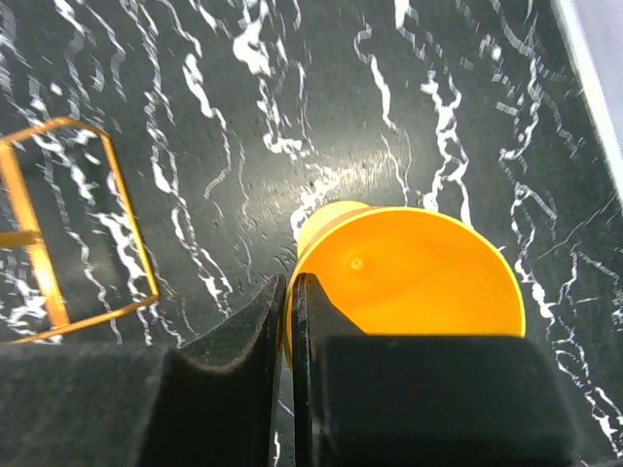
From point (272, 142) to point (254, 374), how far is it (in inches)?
10.38

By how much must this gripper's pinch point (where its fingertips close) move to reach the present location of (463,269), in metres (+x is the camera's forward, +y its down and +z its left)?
(0.029, -0.002, -0.079)

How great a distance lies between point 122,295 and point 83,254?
50mm

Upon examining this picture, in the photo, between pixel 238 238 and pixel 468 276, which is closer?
pixel 468 276

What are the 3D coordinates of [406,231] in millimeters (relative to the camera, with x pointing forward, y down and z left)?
(193, -3, -47)

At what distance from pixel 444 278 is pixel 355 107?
177 mm

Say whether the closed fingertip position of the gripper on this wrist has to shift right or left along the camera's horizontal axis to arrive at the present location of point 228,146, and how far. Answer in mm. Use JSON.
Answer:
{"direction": "left", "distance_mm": 62}

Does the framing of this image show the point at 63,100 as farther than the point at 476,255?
Yes

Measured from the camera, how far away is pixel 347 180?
31.2cm

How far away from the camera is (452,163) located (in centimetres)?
30.5

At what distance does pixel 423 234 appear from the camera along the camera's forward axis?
0.187m

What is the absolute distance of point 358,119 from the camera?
0.309m

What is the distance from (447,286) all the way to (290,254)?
0.157 m

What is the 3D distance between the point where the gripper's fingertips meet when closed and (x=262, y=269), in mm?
175

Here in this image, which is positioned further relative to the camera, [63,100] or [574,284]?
[63,100]

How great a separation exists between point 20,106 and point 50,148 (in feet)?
0.146

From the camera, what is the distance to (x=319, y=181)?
1.029 feet

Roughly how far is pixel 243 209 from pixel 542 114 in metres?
0.251

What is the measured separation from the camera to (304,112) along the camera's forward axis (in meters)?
0.312

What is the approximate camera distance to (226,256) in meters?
0.322

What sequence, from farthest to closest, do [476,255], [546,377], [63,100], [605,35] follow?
[63,100], [605,35], [476,255], [546,377]

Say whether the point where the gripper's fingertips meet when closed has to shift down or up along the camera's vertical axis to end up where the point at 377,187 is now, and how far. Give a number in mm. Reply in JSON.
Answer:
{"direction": "up", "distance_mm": 57}

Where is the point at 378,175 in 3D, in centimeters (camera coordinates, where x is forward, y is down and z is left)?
(31.0, -5.0, -5.3)

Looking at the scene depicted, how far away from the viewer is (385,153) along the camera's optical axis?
1.013ft

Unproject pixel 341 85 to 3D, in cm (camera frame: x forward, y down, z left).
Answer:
(30.9, -12.3, -2.3)

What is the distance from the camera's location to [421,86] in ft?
0.999

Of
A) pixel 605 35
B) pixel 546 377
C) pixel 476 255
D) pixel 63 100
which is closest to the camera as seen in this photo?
pixel 546 377
